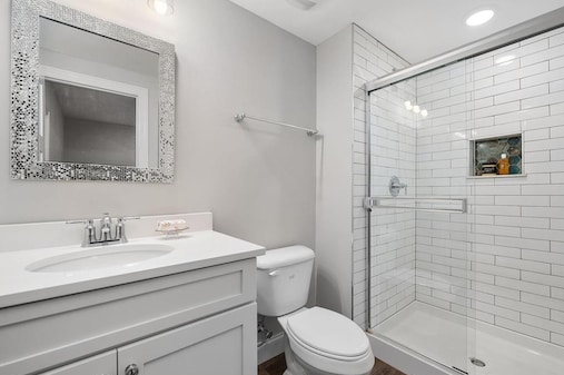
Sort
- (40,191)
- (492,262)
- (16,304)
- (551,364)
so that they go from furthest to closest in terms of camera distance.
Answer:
1. (492,262)
2. (551,364)
3. (40,191)
4. (16,304)

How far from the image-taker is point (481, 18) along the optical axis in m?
1.58

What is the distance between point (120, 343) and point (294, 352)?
0.82m

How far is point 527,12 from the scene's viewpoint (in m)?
1.50

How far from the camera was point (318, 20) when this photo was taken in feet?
5.70

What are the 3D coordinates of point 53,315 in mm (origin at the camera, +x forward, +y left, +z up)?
(673, 565, -323)

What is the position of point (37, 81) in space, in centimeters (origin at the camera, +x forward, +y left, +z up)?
(111, 98, 42)

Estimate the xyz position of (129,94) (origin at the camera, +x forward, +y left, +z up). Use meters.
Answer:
(1.31, 0.73, 0.45)

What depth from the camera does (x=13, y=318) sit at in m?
0.63

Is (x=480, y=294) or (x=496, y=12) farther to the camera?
(x=480, y=294)

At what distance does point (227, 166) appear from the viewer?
157cm

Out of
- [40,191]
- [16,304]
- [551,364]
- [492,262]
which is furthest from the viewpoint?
[492,262]

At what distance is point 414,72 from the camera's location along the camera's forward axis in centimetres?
160

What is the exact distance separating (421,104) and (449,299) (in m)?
1.35

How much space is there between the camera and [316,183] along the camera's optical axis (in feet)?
6.46

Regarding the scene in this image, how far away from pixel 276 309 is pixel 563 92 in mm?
2406

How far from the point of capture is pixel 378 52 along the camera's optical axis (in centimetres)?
194

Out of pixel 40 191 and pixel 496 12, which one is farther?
pixel 496 12

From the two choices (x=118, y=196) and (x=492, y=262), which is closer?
(x=118, y=196)

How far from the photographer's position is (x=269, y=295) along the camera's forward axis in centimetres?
141

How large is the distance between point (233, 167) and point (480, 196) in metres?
1.98

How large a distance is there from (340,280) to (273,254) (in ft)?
1.99

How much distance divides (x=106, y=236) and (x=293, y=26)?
5.72 ft
